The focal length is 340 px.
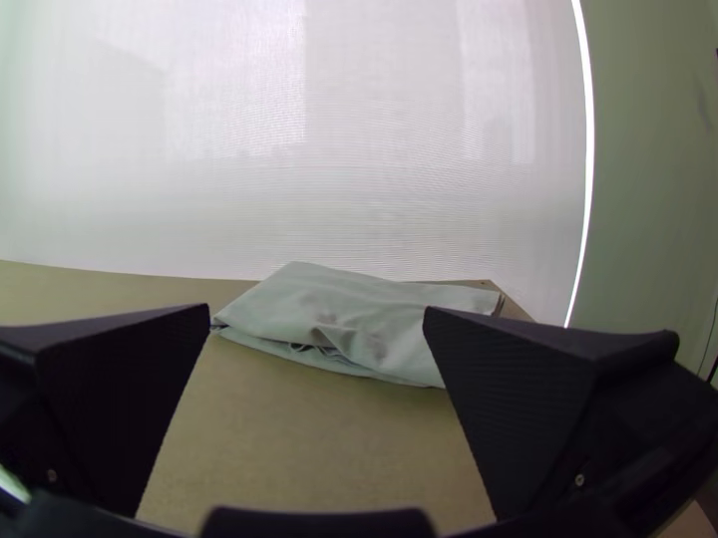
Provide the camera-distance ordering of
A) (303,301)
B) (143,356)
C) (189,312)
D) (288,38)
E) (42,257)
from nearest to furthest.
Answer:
(143,356)
(189,312)
(303,301)
(288,38)
(42,257)

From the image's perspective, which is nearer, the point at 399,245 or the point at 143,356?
the point at 143,356

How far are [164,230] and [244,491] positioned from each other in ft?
1.697

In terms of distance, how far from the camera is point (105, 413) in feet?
0.168

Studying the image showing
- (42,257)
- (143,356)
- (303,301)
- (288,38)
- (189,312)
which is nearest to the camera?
(143,356)

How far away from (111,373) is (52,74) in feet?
2.750

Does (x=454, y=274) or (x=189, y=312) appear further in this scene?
(x=454, y=274)

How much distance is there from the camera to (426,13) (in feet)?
1.549

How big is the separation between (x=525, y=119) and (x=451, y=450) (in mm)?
573

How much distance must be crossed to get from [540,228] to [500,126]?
219 mm

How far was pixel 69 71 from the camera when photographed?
1.418ft

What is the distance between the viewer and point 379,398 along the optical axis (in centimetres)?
29.7

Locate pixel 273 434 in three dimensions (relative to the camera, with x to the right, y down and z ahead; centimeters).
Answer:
(-6.3, 13.4, 24.5)

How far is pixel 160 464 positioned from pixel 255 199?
1.489 feet

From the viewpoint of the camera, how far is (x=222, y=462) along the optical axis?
8.21 inches

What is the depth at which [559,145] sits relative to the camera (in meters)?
0.569

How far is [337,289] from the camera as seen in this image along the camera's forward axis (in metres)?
0.428

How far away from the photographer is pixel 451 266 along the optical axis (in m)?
0.618

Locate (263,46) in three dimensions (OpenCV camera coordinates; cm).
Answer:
(-15.4, -37.7, 47.6)

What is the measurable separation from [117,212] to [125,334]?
647mm

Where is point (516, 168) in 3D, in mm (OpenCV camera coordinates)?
(300, -177, 576)

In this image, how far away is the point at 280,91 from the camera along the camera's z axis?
0.504 meters
